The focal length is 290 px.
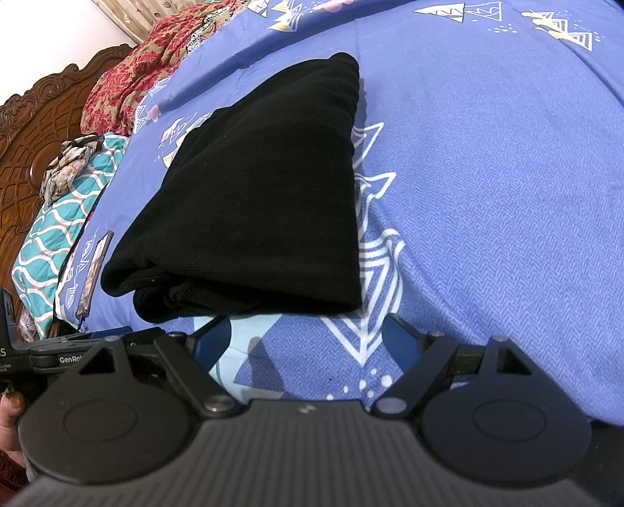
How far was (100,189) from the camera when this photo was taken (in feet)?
2.290

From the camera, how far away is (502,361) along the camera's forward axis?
0.074m

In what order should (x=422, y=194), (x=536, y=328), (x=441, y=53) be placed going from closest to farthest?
(x=536, y=328) < (x=422, y=194) < (x=441, y=53)

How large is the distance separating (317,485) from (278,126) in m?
0.181

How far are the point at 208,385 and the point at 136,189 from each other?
1.771 ft

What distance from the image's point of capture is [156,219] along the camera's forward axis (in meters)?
0.202

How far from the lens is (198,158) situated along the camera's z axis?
18.9 centimetres

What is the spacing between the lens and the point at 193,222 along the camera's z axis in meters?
0.175

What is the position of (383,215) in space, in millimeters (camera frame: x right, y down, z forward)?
(49, -23, 178)

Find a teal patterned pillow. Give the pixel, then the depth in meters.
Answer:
(58, 234), 0.595 meters

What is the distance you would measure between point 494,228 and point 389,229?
64 mm

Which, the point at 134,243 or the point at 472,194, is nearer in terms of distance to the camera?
the point at 472,194

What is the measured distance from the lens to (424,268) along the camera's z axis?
0.490 feet

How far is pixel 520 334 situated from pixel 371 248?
99mm

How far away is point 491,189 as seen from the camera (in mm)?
146

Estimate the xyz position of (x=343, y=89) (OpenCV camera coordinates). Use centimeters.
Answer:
(3.1, -12.8, 20.5)

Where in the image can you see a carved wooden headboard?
[23, 149]

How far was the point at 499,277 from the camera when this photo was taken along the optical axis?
0.123 m

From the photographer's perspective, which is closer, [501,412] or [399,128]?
[501,412]
